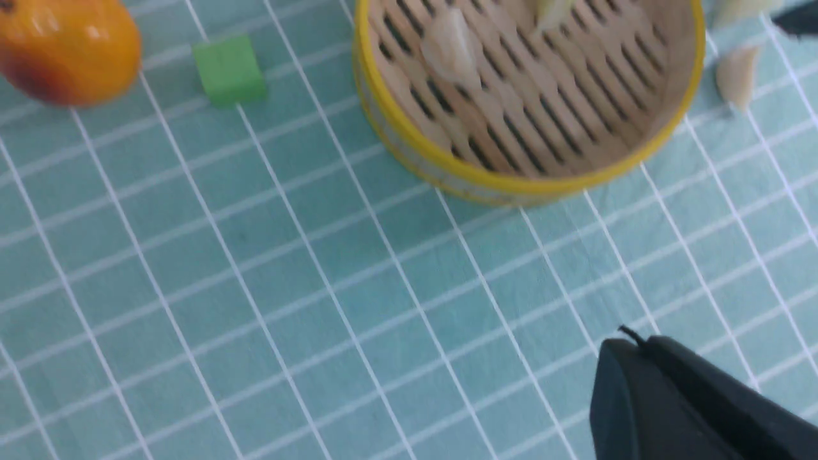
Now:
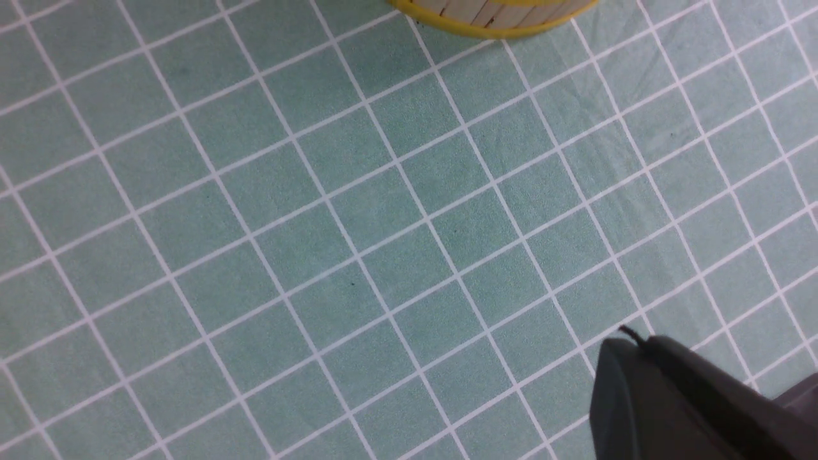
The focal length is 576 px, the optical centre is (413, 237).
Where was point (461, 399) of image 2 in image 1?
out of view
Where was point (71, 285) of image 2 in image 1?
[134, 417]
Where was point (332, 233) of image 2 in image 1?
[360, 375]
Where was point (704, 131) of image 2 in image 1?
[706, 283]
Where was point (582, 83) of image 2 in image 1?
[591, 243]
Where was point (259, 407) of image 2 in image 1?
out of view
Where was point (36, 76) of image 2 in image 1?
[119, 242]
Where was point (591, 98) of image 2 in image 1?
[599, 255]
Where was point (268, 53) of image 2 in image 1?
[314, 220]
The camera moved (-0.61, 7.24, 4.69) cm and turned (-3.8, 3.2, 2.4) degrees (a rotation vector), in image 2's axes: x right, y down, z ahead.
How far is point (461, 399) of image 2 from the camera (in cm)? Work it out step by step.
Same point in image 1: out of view, so can't triangulate
Estimated depth: about 36.1 cm
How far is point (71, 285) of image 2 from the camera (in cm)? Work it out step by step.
Same point in image 1: (134, 417)
Lens distortion: small
With the camera's turn undone = (134, 417) rotated by (3.8, -3.2, -2.4) degrees = (106, 393)
Disparity in y = 393 - 285 = 108 px
Pixels from centre = 393 - 237 = 156 px
Depth = (focal length * move down - pixels from centre * move ahead) / disparity = (576 * 7.24 - 156 * 4.69) / 108 = (4170.24 - 731.64) / 108 = 3438.6 / 108 = 31.8 cm
